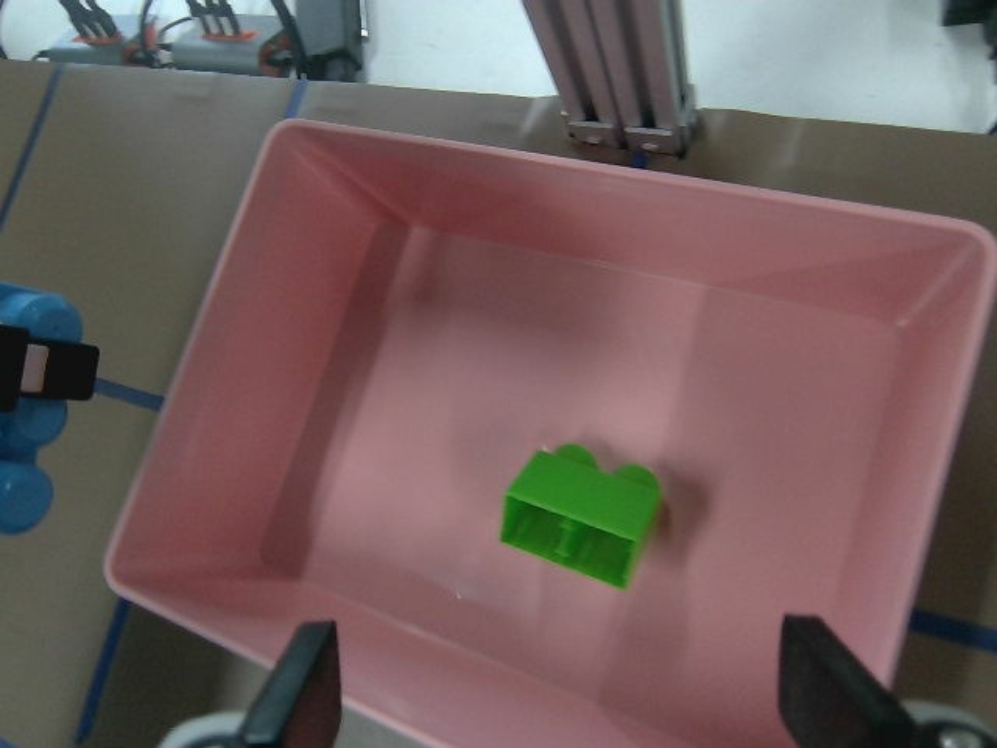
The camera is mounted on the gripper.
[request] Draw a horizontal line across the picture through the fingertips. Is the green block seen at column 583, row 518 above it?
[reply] Yes.
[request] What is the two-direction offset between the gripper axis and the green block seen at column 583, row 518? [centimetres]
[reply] The gripper should go 2.5 cm right and 2.7 cm down.
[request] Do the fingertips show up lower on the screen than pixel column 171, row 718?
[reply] No.
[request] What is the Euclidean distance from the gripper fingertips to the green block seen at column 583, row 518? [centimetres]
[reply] Close to 17.2 cm.
